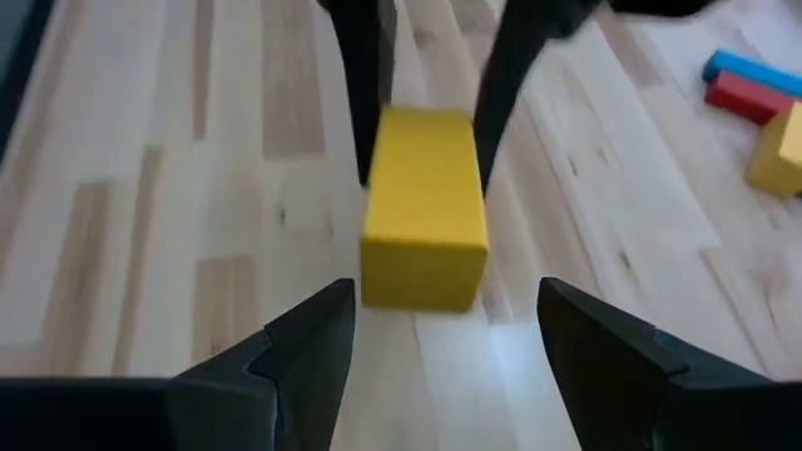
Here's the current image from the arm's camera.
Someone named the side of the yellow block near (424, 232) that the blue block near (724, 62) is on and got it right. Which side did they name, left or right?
Right.

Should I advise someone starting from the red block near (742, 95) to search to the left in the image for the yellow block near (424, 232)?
Yes.

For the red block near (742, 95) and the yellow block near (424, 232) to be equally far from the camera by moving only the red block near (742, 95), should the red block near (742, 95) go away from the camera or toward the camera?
Toward the camera.

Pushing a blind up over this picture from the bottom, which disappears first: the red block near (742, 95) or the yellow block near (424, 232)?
The yellow block.

